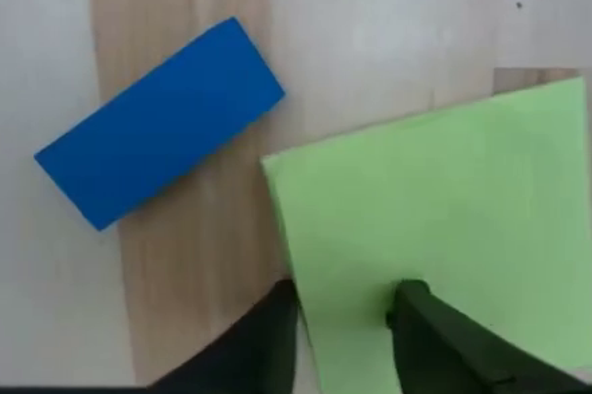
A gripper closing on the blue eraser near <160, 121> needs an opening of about 0.018 meters.
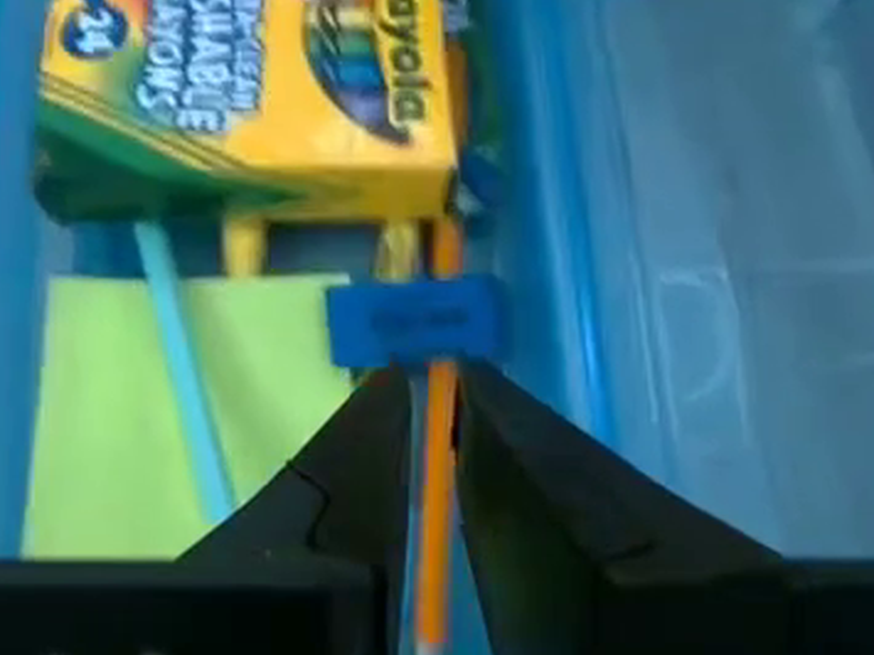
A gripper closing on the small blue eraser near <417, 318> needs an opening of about 0.020 meters.
